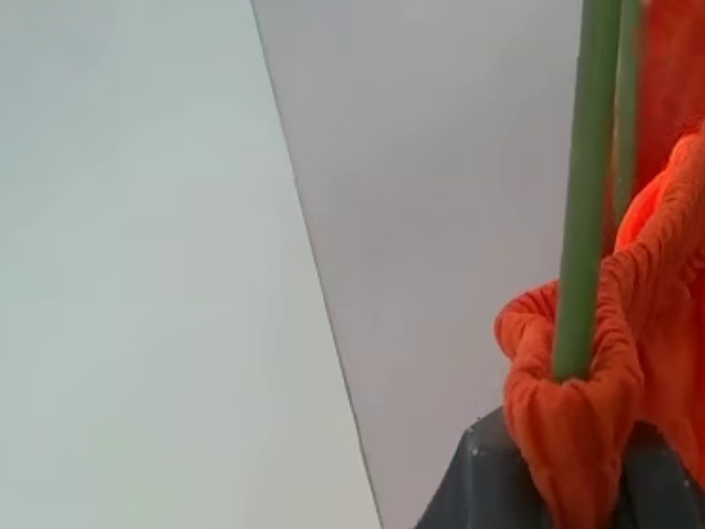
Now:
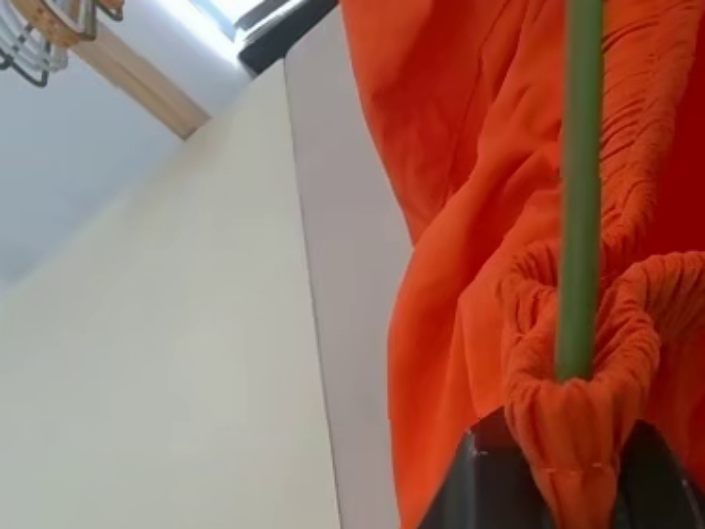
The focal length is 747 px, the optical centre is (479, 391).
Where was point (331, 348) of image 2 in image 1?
[294, 146]
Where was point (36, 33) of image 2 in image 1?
out of view
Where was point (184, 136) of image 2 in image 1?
out of view
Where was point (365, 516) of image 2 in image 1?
[350, 315]
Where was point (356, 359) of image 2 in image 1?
[323, 159]
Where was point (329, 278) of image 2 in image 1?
[283, 68]
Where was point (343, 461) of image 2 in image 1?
[320, 263]
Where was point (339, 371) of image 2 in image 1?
[305, 170]
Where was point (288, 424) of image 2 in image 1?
[256, 225]
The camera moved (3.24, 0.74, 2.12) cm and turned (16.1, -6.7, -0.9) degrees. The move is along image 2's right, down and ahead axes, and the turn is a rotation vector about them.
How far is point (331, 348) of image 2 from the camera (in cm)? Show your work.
In image 1: (294, 146)
Lens distortion: small
Corrected for the turn = (294, 146) rotated by (-16.1, 6.7, 0.9) degrees = (394, 365)
Disparity in x = 394 − 331 = 63 px
Pixels from centre = 394 − 479 = -85 px
Depth = (focal length × move right − pixels from centre × move ahead) ÷ disparity = (747 × 3.24 − (-85) × 2.12) ÷ 63 = (2420.28 − (-180.2)) ÷ 63 = 2600.48 ÷ 63 = 41.3 cm
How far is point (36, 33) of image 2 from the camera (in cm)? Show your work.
In image 1: out of view, so can't triangulate
Estimated depth ≈ 51.0 cm
